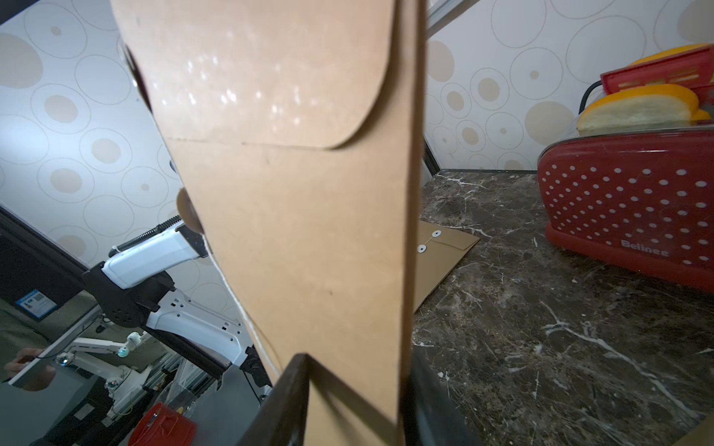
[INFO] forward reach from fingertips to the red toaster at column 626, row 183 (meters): 0.221
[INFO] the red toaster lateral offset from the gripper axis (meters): 0.316 to the right
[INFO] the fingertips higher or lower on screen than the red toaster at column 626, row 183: lower
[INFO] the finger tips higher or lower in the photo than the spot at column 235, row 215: lower
